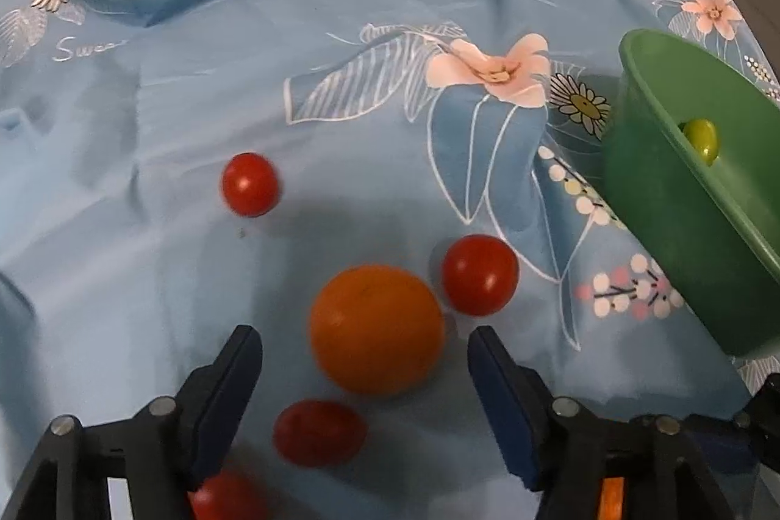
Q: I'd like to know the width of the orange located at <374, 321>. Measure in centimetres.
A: My estimate is 4.3 cm.
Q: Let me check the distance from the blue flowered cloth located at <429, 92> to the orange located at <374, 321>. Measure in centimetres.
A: I'd say 12.8 cm.
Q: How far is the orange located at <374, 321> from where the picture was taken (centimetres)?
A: Maybe 11.0 cm.
